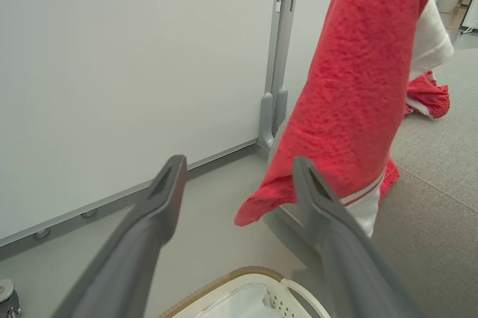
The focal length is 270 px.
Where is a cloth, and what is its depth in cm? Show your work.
Location: (344, 120)
Opposite edges: (308, 78), (401, 118)
Apparent size = √((401 − 308)² + (118 − 78)²) = 101 px
Actual size ≈ 8.0 cm
Depth = focal length × actual size / apparent size = 270 × 8.0 / 101 = 21.4 cm
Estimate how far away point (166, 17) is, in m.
0.55
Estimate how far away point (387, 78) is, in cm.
19.8
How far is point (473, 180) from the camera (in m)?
0.36
